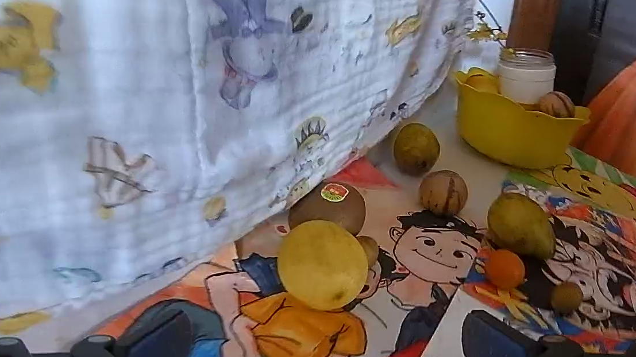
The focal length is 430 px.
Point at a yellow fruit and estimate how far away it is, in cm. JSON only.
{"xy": [321, 261], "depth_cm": 25.4}
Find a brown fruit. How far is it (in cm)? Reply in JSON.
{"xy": [442, 191], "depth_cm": 39.6}
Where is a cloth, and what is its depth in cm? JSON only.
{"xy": [133, 30], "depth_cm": 13.5}
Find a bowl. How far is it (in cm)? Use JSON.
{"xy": [512, 134], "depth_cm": 51.1}
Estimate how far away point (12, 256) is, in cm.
12.8
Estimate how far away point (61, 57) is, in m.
0.116
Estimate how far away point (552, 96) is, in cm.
47.3
